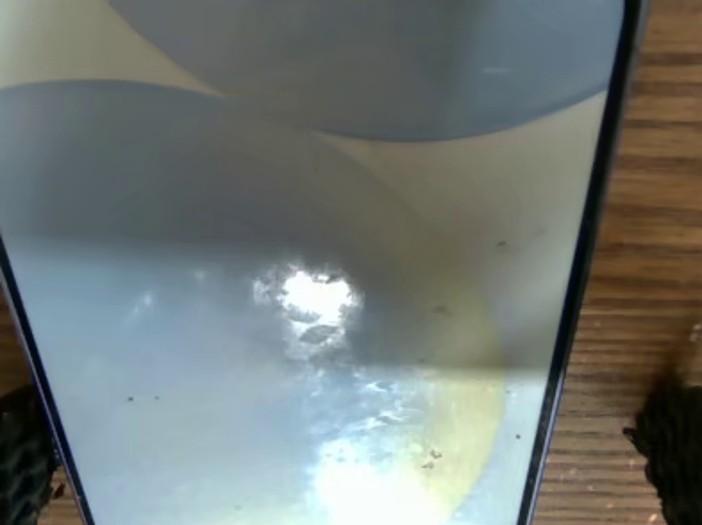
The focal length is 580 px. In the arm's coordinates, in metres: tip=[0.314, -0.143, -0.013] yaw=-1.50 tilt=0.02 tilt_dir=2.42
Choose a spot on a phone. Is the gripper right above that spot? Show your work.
Phone: pixel (284, 106)
Where the gripper would land: (333, 418)
Error right in the picture ≈ -0.005 m
Error up in the picture ≈ 0.055 m
Picture right, in the arm's axes = (cos(yaw), sin(yaw)) = (cos(-1.50), sin(-1.50)) = (0.071, -0.997)
Picture up, in the arm's axes = (-sin(yaw), cos(yaw)) = (0.997, 0.071)
Move = error right × picture right + error up × picture up = -0.005 × (0.071, -0.997) + 0.055 × (0.997, 0.071) = (0.054, 0.009) m
Target = tip + move = (0.314, -0.143) + (0.054, 0.009) = (0.368, -0.134) m
Length of the move = √(0.054² + 0.009²) = 0.055 m
Lined up (within 0.02 m)? 0.055 ≥ 0.02, so no
